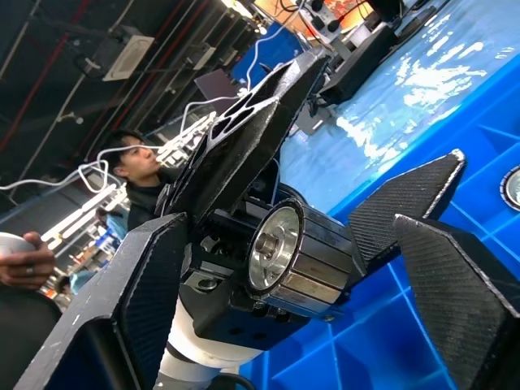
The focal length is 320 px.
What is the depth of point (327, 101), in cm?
77.3
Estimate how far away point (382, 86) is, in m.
0.609
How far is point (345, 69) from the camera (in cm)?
75.5
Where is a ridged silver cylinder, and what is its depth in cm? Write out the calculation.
Pixel: (301, 259)
Edge pixels: (280, 308), (319, 212)
Apparent span = √((319 - 280)² + (308 - 212)²) = 104 px
True span ≈ 3.5 cm
Distance from the camera = focal length · true span / apparent span = 320 · 3.5 / 104 = 10.8 cm
